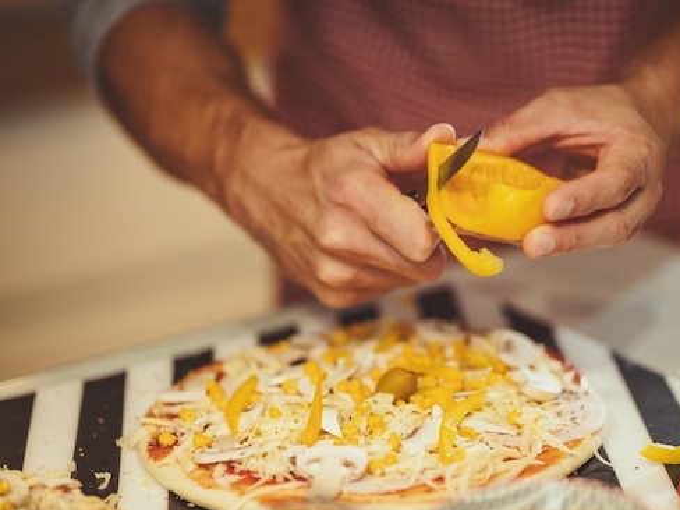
### Width across the sliced mushroom at (330, 468), please. Use cm. Just the number.
4.0

### What is the maximum extent of the unbaked pizza at (371, 420) in cm? Just the number.
27.5

### Planning a pinch grasp on the pepper slice at (485, 204): how wide is it in cm? Just the number.
6.8

